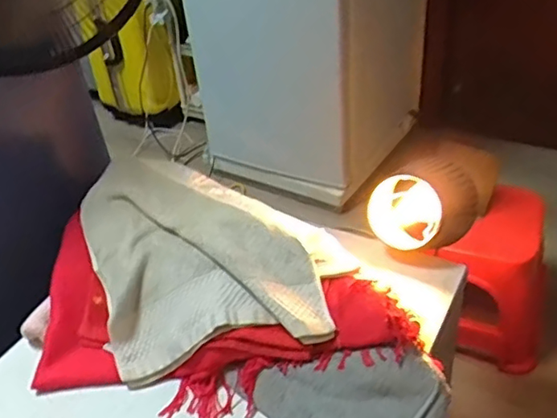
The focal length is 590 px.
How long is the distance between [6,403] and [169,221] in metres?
0.29

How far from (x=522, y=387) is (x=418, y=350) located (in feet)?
2.06

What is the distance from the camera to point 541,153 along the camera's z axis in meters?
2.07

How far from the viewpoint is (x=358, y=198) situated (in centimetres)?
169.6

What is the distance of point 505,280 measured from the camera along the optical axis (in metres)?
1.14

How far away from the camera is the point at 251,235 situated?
2.454 feet

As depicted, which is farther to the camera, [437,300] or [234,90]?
[234,90]

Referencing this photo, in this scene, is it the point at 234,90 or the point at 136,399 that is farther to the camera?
the point at 234,90

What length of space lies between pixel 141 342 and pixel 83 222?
0.20 metres

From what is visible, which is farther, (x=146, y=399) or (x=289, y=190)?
(x=289, y=190)

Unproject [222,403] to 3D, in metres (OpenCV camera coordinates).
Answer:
(-0.067, 0.233, 0.706)

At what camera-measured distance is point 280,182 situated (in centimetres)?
184.3

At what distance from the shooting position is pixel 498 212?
1163mm

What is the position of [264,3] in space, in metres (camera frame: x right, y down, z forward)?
(-0.033, -0.493, 1.414)

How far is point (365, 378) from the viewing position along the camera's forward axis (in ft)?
2.14

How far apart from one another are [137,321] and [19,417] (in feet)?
0.57

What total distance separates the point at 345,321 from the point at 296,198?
1.19m

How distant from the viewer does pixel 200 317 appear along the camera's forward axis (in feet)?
2.33

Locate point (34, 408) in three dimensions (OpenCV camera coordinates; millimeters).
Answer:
(-292, 240, 707)

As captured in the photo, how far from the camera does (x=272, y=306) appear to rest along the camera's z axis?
685 mm

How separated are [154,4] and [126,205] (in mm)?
1188

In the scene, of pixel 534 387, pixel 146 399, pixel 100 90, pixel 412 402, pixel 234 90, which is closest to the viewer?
pixel 412 402

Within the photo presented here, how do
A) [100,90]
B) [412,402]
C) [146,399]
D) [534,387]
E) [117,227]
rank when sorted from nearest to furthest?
[412,402] < [146,399] < [117,227] < [534,387] < [100,90]
